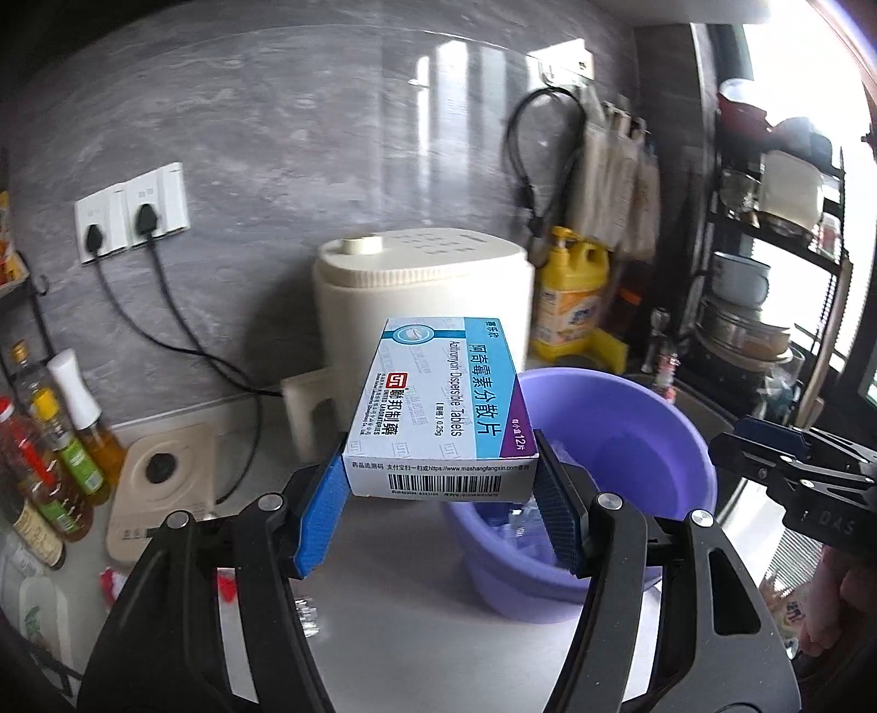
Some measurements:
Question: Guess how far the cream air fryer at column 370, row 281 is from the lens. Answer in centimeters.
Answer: 23.7cm

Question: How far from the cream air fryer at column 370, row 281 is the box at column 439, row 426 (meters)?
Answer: 0.155m

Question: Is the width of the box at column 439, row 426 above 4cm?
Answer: Yes

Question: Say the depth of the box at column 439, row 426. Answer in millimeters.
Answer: 112mm

